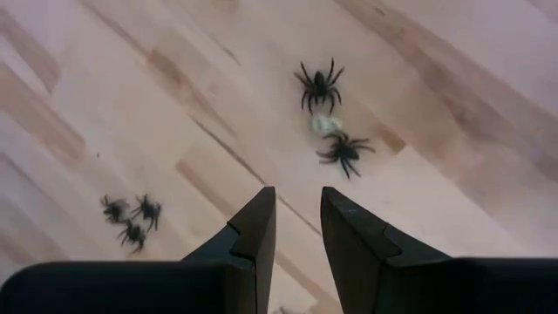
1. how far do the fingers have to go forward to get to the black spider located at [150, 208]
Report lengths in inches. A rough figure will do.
5
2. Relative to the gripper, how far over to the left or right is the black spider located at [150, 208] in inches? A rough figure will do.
left: 5
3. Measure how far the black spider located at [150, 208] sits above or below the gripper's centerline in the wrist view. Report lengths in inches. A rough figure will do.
down: 3
